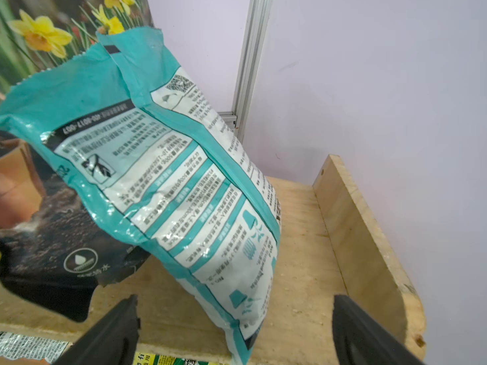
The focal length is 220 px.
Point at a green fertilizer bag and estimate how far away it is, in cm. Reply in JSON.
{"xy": [116, 116], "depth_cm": 11.5}
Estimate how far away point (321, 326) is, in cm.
17.4
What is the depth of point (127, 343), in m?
0.086
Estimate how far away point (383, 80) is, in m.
0.263
